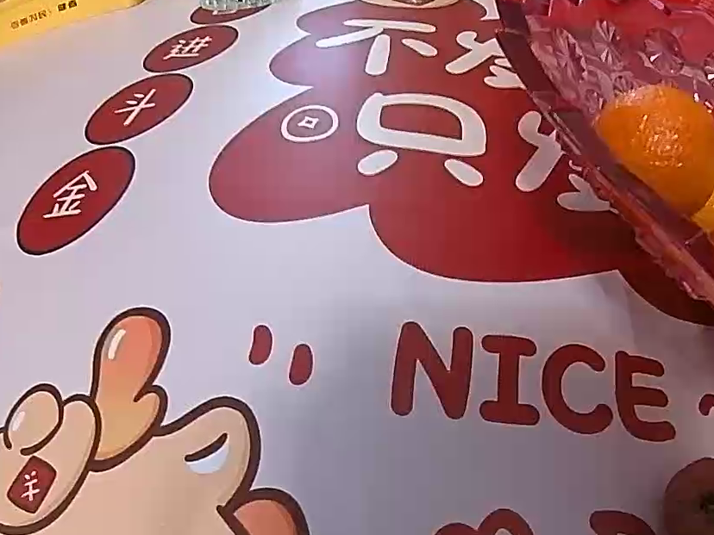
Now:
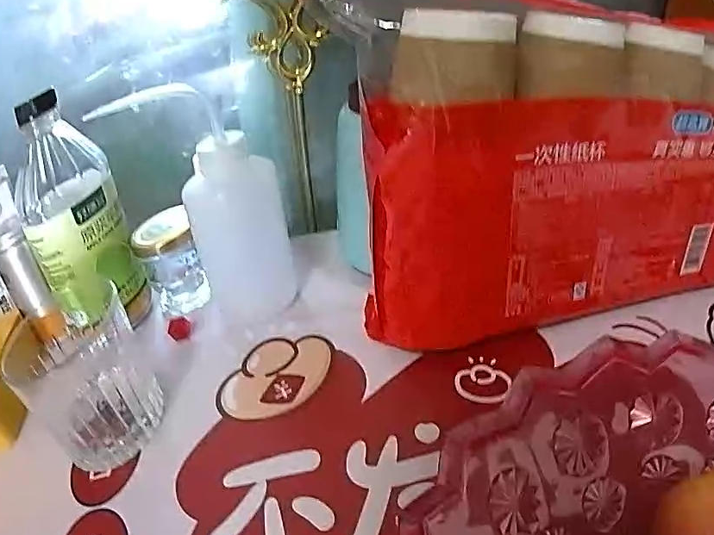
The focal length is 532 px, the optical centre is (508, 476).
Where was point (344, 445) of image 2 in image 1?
[458, 30]
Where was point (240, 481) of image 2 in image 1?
[359, 24]
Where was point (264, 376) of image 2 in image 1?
out of view
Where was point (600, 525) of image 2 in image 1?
hidden
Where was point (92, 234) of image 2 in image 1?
out of view
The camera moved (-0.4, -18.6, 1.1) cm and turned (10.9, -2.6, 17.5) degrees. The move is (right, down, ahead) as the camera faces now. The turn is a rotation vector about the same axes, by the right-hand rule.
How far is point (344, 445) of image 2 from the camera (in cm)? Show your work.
Same point in image 1: (458, 30)
Lens distortion: too large to triangulate
Depth ≈ 27.4 cm
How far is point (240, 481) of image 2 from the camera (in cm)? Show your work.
Same point in image 1: (359, 24)
Lens distortion: too large to triangulate
Depth ≈ 25.6 cm
